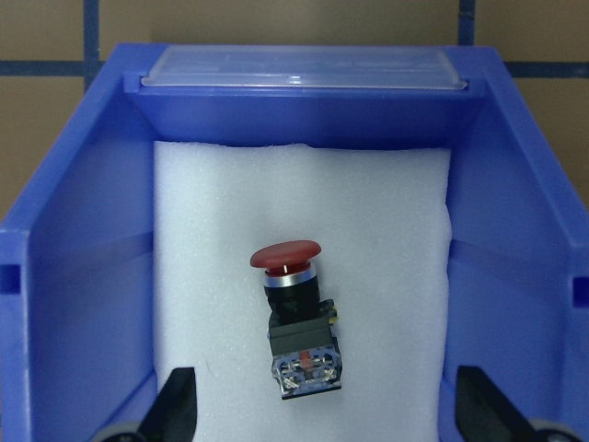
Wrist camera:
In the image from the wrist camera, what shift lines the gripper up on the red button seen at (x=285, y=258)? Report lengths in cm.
Left by 1.8cm and up by 3.4cm.

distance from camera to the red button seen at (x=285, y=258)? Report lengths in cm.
21.2cm.

